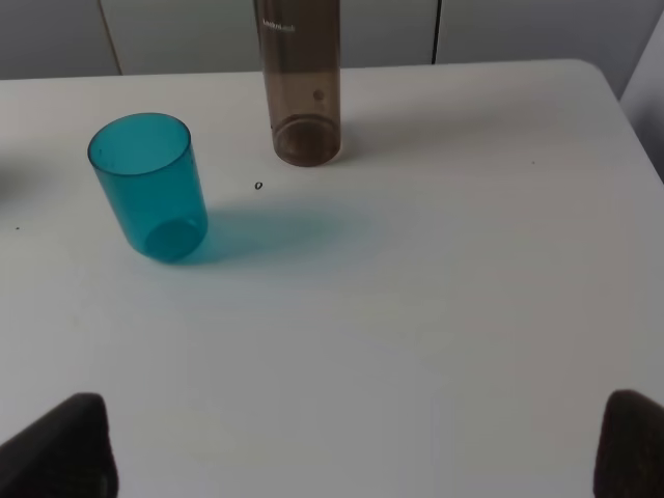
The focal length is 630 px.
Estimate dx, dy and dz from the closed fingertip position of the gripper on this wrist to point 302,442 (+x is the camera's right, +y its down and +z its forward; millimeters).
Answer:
(-22, 90, 276)

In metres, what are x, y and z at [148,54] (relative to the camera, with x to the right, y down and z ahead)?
(-0.224, -0.237, 0.770)

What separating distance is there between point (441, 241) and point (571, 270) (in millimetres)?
100

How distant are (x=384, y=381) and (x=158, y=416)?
14.9 cm

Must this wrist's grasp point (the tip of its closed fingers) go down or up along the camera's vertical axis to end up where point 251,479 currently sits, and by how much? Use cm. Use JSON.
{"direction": "down", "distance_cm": 10.8}

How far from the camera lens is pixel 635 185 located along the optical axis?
55.3cm

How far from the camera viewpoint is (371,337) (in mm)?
448

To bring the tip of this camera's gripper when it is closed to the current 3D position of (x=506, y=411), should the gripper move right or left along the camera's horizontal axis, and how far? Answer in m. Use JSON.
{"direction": "right", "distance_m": 0.109}

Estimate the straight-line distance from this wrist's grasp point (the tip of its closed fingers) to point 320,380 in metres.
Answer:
0.31

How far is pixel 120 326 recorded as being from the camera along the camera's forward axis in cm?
45.5

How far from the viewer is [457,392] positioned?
41.9 cm

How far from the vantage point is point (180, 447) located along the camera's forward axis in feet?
1.29

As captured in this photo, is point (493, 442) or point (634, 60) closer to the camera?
point (493, 442)

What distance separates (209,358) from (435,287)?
17.4 centimetres

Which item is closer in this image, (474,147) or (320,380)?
(320,380)

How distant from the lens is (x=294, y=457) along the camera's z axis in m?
0.39

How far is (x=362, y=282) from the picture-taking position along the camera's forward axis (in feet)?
1.58

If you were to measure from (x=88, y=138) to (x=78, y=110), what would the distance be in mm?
46

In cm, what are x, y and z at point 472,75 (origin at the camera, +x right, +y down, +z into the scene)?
(14.4, -18.3, 66.4)

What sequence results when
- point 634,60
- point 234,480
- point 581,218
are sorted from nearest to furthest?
point 234,480
point 581,218
point 634,60

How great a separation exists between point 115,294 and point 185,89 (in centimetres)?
25.7

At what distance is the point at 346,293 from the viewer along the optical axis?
1.556ft

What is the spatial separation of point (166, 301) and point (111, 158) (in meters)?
0.11

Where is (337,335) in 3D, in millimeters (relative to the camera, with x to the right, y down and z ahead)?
(2, 60, 449)

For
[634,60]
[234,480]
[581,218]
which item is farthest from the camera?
[634,60]

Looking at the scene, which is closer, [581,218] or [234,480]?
[234,480]

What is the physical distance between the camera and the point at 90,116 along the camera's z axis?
615mm
